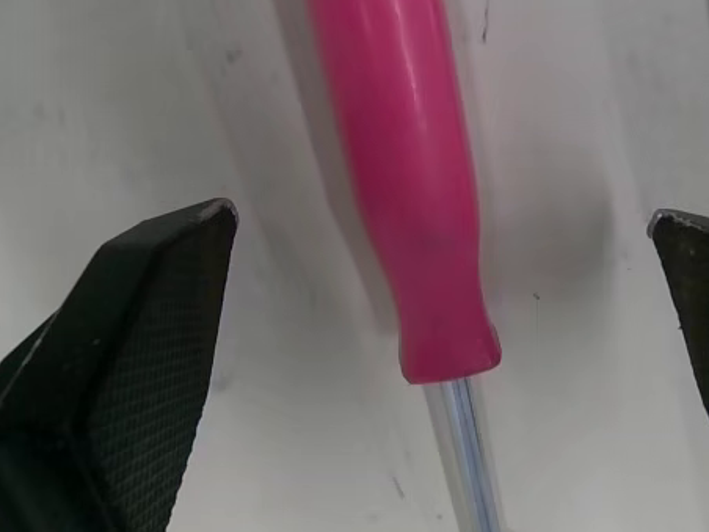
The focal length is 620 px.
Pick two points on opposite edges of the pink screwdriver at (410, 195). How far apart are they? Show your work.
Actual size ≈ 1.9 cm
Opposite edges: (358, 206), (476, 183)
Size in pixels = sqrt((476 - 358)^2 + (206 - 183)^2) = 120 px
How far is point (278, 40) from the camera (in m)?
0.098
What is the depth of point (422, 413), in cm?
11.8
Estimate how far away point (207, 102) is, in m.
0.100
